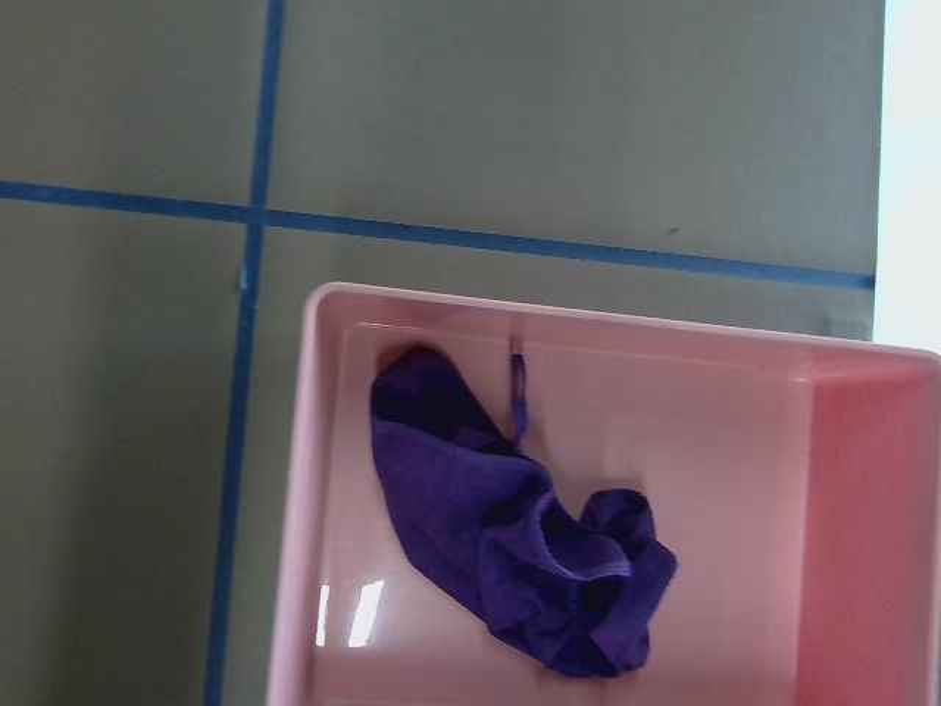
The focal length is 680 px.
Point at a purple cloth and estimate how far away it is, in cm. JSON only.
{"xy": [515, 530], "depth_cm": 36.5}
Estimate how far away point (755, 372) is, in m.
0.433
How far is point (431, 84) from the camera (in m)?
0.425
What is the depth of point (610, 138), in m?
0.437
